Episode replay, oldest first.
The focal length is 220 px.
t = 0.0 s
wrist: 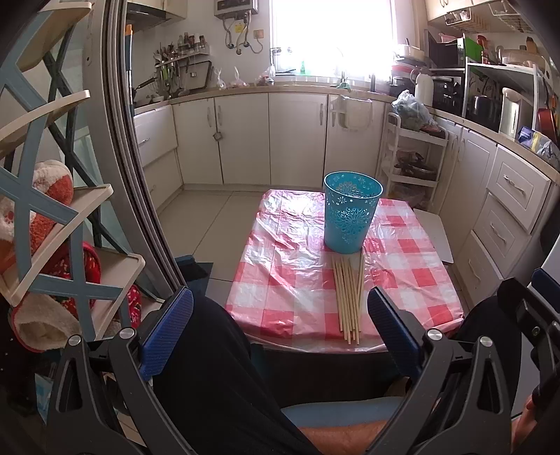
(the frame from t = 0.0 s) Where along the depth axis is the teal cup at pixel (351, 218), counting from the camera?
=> approx. 16.5 inches
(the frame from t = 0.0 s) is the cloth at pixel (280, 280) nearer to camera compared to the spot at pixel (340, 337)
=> no
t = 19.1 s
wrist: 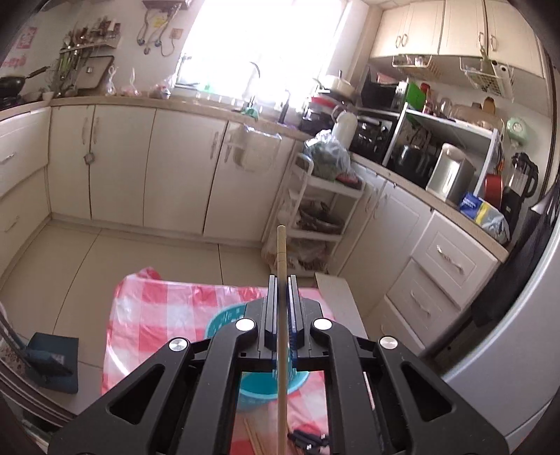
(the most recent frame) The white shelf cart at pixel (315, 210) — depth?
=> approx. 45.7 inches
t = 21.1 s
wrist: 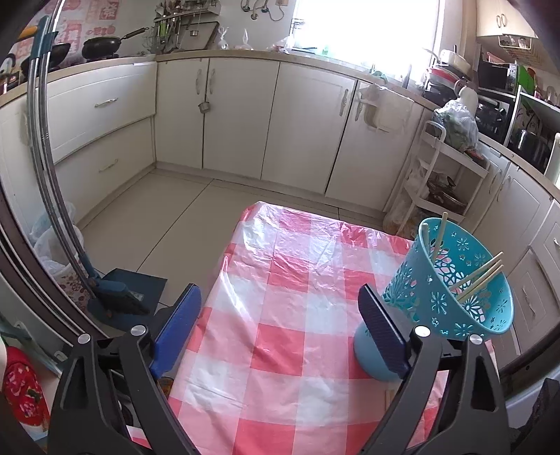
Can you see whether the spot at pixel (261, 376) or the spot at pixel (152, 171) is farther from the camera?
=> the spot at pixel (152, 171)
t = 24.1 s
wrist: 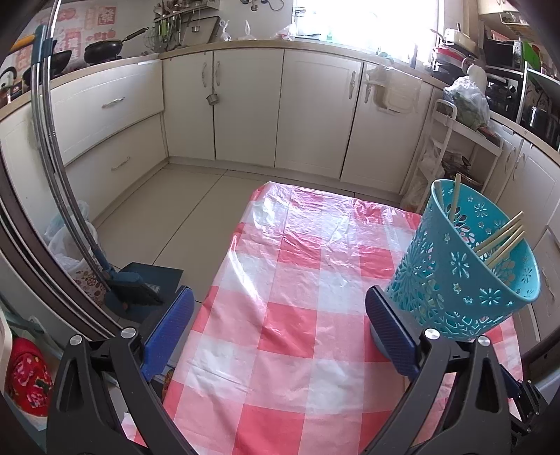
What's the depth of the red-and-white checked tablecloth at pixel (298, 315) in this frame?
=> approx. 8.4 inches
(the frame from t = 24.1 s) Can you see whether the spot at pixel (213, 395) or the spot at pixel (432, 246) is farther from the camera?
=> the spot at pixel (213, 395)
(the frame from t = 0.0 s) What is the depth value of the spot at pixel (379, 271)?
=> approx. 17.2 inches
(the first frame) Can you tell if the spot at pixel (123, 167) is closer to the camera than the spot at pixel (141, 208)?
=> yes
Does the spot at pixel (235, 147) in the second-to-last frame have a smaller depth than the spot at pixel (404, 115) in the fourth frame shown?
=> no
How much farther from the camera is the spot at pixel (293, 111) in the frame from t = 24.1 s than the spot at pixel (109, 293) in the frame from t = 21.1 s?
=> 21.9 inches
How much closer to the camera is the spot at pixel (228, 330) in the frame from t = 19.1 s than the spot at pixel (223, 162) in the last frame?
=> 45.7 inches
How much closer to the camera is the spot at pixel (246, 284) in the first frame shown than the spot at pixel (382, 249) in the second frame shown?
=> 20.6 inches
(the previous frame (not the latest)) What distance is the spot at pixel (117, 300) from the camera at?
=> approx. 16.0 inches
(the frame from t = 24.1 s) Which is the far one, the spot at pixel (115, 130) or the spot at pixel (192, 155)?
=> the spot at pixel (192, 155)
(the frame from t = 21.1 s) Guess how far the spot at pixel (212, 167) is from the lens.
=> approx. 47.6 inches
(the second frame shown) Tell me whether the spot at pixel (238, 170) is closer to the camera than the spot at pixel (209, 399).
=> no
